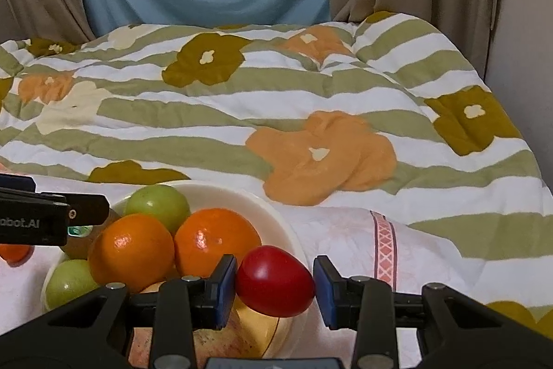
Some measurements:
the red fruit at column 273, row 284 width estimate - 3 cm
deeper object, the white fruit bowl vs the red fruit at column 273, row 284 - the white fruit bowl
